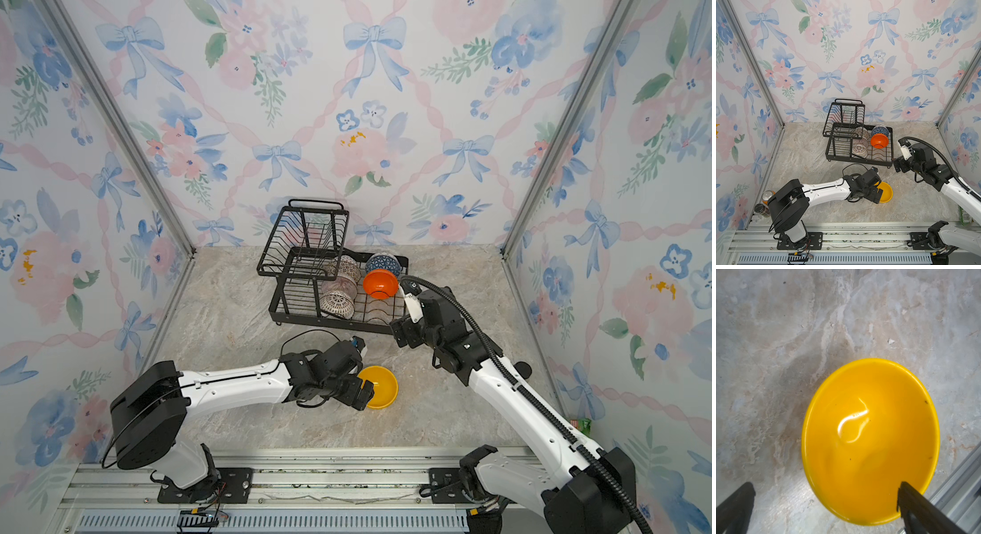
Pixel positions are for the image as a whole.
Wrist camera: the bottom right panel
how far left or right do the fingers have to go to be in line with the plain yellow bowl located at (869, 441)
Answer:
Probably 44mm to the right.
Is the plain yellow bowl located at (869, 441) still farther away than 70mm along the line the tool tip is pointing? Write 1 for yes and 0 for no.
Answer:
0
